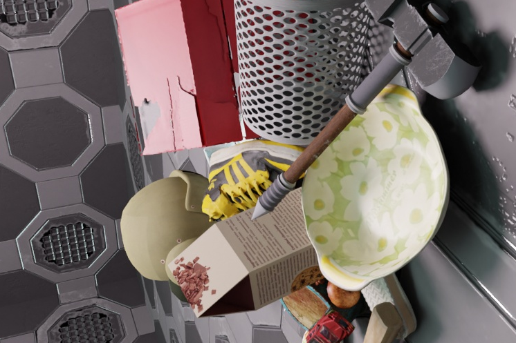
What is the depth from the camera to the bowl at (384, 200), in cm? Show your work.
Edges: (438, 139), (317, 259)
Real span across the line of sight ≈ 18.1 cm
Span in the image = √((438 − 317)² + (259 − 139)²) = 170 px
Focal length ≈ 630 px
Distance from the camera = focal length × real span ÷ span in the image = 630 × 18.1 ÷ 170 = 67.1 cm
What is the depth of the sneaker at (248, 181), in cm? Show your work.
Edges: (279, 143), (211, 220)
Real span across the line of sight ≈ 15.1 cm
Span in the image = √((279 − 211)² + (220 − 143)²) = 103 px
Distance from the camera = focal length × real span ÷ span in the image = 630 × 15.1 ÷ 103 = 92.4 cm
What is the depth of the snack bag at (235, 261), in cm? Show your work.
Edges: (180, 289), (308, 236)
Real span across the line of sight ≈ 16.9 cm
Span in the image = √((308 − 180)² + (289 − 236)²) = 139 px
Distance from the camera = focal length × real span ÷ span in the image = 630 × 16.9 ÷ 139 = 76.6 cm
